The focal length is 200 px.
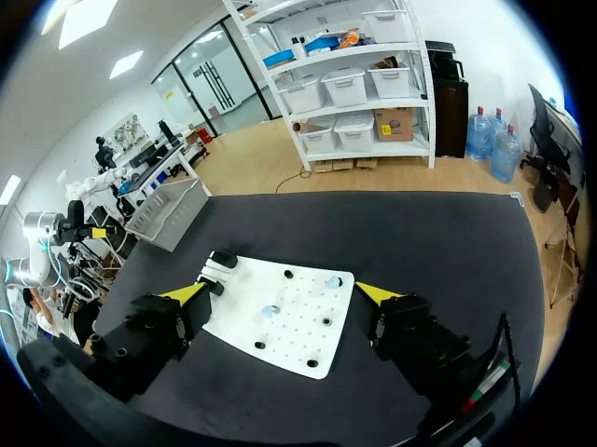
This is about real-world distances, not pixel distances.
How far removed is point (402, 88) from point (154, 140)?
497.2 centimetres

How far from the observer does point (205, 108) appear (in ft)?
12.048

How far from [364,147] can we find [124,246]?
8.347ft

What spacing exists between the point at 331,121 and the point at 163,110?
15.260ft

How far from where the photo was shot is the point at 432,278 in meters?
0.209

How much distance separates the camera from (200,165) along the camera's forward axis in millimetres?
3305

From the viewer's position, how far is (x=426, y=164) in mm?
1310

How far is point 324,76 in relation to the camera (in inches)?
45.63

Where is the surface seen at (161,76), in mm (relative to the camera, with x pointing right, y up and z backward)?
(-3002, 3386, -3101)

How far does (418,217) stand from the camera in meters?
0.280

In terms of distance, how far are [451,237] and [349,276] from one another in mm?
181

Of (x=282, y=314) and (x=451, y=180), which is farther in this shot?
(x=451, y=180)

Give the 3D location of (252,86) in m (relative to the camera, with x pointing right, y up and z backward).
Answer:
(-0.636, 2.428, -3.023)

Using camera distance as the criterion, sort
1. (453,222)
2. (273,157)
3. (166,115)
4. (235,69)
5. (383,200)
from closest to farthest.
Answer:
(453,222) → (383,200) → (273,157) → (235,69) → (166,115)

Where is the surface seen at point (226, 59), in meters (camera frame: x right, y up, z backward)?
(-1.116, 2.923, -2.635)

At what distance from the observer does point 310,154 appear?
1.737 metres

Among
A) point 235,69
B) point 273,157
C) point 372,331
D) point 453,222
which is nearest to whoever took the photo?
point 372,331

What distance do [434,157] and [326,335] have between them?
161.6cm

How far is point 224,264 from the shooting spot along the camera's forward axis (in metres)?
0.348

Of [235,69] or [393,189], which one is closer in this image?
[393,189]

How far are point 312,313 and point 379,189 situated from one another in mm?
1345

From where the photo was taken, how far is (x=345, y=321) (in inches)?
8.91

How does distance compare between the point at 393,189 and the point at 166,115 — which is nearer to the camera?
the point at 393,189
